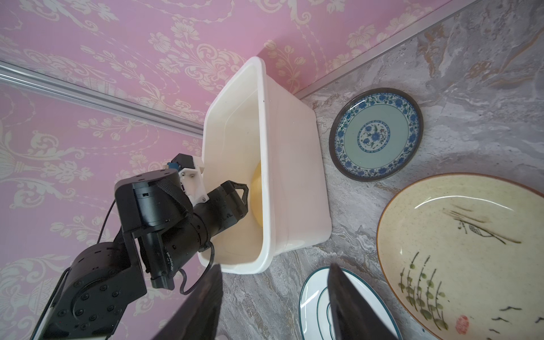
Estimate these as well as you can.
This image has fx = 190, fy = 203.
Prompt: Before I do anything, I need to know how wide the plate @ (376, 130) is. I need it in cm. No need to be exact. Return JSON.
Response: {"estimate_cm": 15}

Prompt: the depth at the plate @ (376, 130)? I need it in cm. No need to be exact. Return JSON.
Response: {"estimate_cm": 33}

